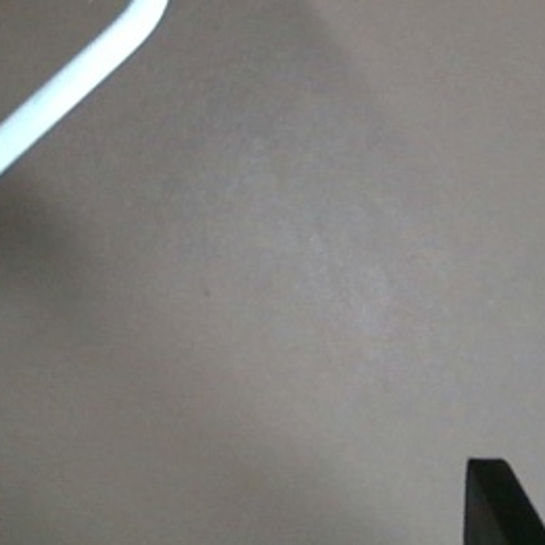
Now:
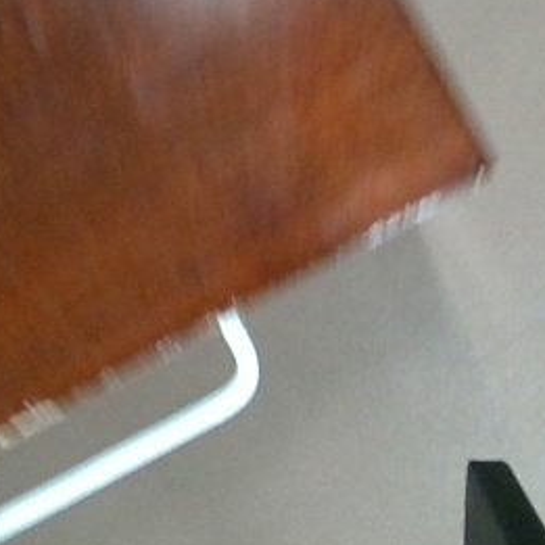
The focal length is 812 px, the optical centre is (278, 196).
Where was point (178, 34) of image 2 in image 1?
out of view
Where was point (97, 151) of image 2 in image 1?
out of view
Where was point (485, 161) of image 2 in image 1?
out of view
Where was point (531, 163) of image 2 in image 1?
out of view
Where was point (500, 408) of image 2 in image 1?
out of view
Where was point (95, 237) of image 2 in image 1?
out of view
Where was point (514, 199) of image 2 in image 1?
out of view
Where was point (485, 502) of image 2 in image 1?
on the gripper
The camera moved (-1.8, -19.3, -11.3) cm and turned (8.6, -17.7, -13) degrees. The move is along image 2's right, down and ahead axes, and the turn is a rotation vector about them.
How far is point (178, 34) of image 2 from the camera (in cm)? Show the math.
Match in image 1: out of view, so can't triangulate
Depth: about 21.9 cm
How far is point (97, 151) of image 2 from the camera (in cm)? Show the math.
Match in image 1: out of view, so can't triangulate
Depth: about 22.0 cm
